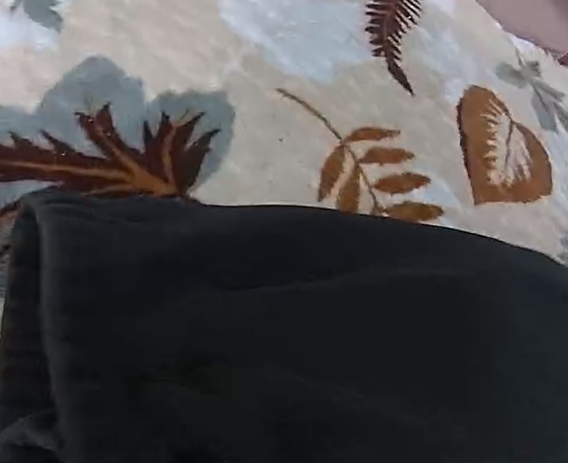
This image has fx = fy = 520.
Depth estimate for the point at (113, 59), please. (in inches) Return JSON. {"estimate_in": 8.9}
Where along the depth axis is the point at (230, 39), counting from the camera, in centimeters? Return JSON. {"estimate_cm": 27.3}
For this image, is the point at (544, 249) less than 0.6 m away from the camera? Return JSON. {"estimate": true}
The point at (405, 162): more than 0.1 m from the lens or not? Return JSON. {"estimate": true}
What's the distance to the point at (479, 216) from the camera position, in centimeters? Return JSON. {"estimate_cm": 31.8}
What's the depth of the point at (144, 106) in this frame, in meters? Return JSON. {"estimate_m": 0.221}
